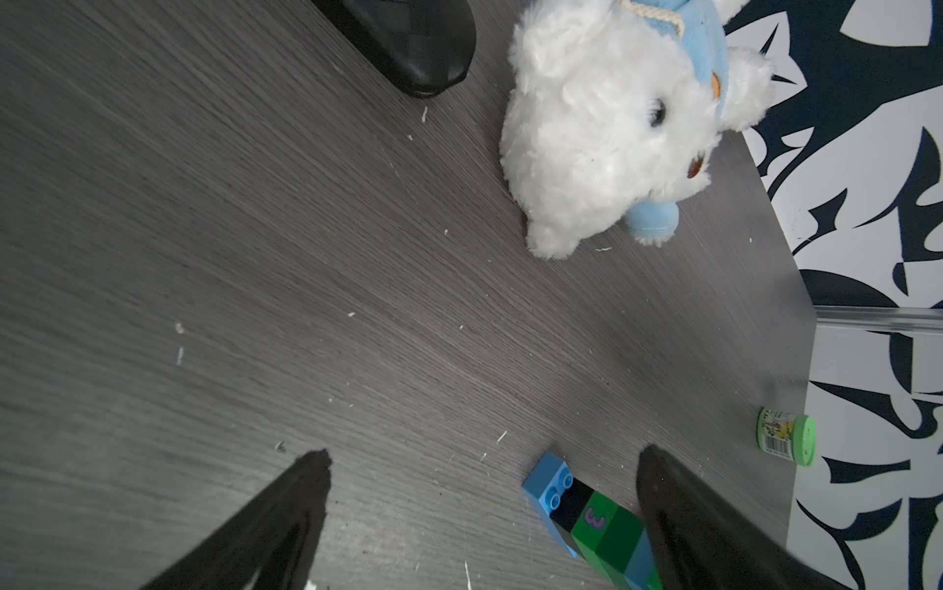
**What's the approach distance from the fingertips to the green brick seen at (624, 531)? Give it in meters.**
0.050m ahead.

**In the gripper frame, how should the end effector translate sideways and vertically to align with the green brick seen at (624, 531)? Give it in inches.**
The gripper should go 3.4in right and 4.9in down.

